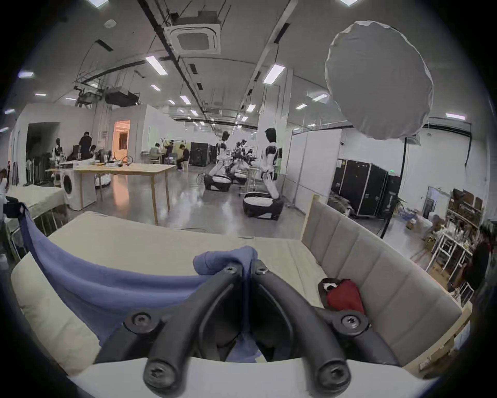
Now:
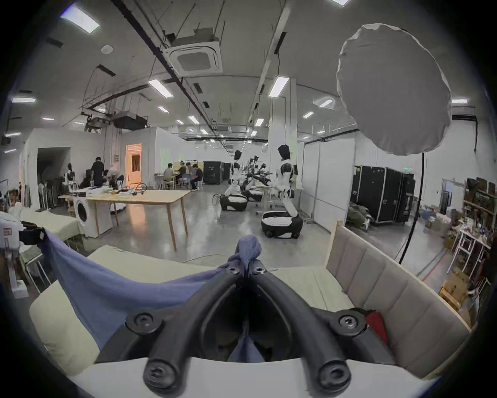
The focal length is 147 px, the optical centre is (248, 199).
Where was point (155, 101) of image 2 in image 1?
[148, 79]
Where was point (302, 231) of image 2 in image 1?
[282, 213]
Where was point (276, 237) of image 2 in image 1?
[256, 217]
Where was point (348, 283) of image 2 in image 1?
[322, 254]
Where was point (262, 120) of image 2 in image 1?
[253, 106]
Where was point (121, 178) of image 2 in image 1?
[108, 153]
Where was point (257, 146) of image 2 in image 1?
[246, 132]
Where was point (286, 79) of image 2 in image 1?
[282, 68]
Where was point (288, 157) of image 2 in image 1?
[274, 140]
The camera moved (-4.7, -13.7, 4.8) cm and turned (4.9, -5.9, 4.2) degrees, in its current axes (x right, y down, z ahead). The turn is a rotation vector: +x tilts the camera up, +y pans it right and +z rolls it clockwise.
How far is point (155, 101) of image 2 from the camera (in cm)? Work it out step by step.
Same point in image 1: (148, 79)
Lens distortion: too large to triangulate
Depth ≈ 565.5 cm
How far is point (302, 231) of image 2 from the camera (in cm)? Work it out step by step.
Same point in image 1: (282, 213)
Lens distortion: small
Without the rotation = (282, 213) rotated by (-4.9, 5.9, -4.2) degrees = (300, 223)
Shift in y = 223 - 231 = -8 px, too small to triangulate
Depth ≈ 265.3 cm
